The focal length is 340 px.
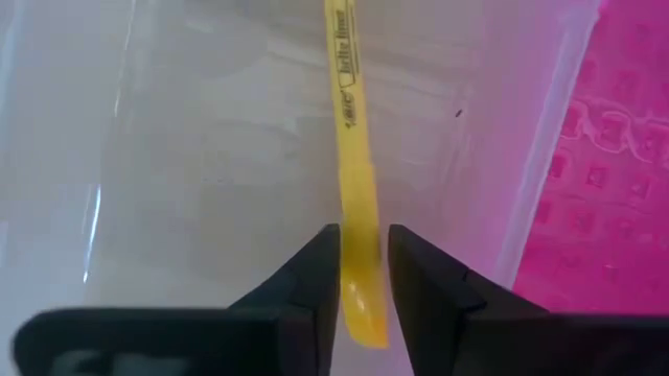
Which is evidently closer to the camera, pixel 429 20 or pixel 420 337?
pixel 420 337

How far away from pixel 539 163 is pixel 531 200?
14 millimetres

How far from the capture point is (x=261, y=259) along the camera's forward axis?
12.3cm

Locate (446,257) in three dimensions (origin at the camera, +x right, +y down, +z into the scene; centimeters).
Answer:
(2.6, 1.6, 7.9)

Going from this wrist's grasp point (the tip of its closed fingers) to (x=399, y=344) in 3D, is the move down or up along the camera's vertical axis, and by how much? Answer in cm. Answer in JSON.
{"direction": "down", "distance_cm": 4.2}

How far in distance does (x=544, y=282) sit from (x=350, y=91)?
4.09 inches

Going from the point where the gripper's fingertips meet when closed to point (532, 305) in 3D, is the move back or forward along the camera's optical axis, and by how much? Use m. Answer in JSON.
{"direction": "back", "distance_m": 0.049}

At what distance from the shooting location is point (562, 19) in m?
0.12

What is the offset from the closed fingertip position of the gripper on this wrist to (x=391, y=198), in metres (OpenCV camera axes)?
(0.010, -0.015, 0.014)

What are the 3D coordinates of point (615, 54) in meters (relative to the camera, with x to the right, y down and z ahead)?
(0.101, -0.048, 0.121)

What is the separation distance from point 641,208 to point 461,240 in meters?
0.07

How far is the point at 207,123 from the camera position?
0.12 metres

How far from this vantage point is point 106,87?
4.49 inches

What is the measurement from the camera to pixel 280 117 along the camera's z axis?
0.384ft

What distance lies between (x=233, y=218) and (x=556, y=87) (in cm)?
12.5

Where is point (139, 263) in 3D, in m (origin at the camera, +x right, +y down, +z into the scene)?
(-0.071, 0.027, 0.122)

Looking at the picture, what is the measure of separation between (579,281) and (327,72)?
125 mm

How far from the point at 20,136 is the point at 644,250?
0.762 feet

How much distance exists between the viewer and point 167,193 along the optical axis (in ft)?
0.39

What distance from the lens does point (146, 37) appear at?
0.11 metres

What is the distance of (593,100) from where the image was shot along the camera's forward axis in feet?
0.40

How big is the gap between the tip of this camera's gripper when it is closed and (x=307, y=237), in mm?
25

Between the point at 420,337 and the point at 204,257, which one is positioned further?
the point at 204,257

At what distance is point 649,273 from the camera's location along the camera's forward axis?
132mm
